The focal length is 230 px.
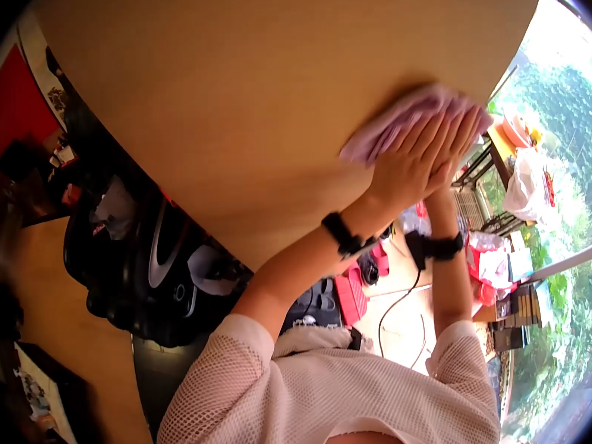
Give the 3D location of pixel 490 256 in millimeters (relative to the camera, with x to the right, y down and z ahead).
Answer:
(1146, 203, 980)

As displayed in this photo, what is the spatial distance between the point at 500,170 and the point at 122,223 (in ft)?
6.855

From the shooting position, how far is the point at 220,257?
54.10 inches

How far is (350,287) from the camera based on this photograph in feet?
4.389

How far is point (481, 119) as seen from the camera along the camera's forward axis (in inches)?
7.73

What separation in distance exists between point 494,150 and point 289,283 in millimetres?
1468

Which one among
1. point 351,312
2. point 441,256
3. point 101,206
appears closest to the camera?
point 441,256

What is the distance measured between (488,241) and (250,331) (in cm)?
159.5

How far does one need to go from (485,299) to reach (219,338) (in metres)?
1.516

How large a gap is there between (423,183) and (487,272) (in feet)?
4.276

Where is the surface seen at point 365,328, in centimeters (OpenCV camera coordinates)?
(44.1, 68.1, 131.0)

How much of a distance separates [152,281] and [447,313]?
1081 millimetres

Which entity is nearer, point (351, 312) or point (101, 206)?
point (101, 206)

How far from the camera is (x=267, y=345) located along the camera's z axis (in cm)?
23.7

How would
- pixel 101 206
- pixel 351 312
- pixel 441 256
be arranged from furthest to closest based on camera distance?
pixel 351 312
pixel 101 206
pixel 441 256

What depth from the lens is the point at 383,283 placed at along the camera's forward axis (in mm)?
1369

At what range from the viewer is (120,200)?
0.858 m

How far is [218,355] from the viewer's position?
200mm

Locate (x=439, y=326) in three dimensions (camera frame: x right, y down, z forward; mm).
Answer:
(241, 176, 300)

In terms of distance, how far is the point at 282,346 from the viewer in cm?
42.6

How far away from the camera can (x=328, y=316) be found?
4.255 ft

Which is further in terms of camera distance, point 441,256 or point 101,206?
point 101,206
